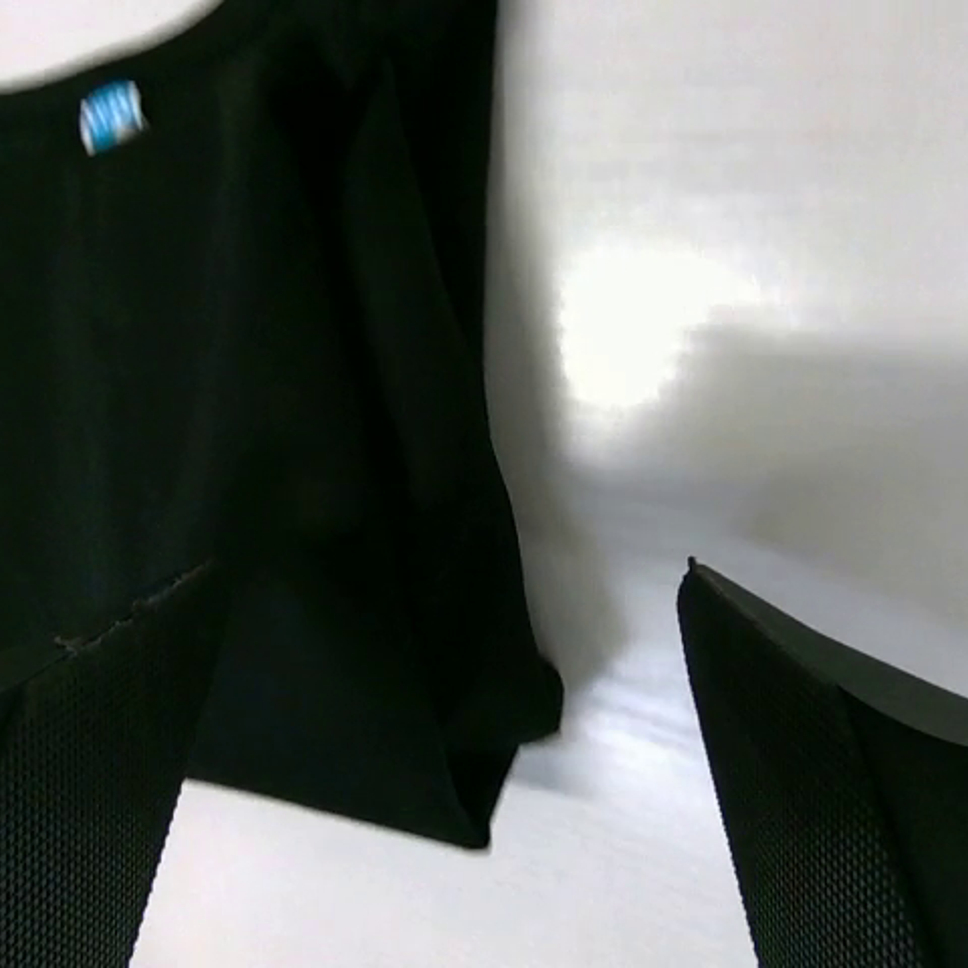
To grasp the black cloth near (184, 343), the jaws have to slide left.
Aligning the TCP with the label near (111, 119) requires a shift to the left.
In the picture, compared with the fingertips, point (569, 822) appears lower.
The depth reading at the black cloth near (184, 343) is 19cm.
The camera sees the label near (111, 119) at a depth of 20cm.
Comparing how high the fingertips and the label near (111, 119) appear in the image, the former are lower.
